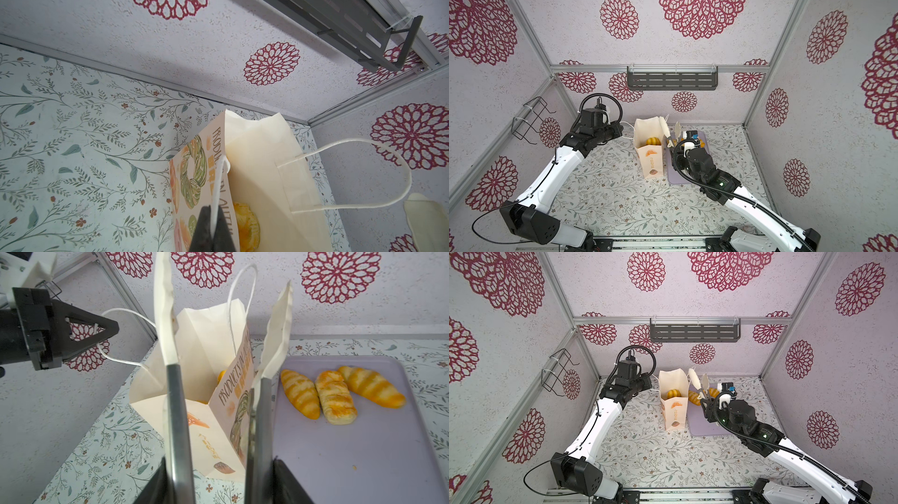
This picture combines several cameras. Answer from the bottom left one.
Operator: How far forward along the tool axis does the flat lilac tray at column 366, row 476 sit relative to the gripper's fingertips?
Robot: 14.7 cm forward.
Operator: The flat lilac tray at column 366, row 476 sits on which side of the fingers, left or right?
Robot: That's right.
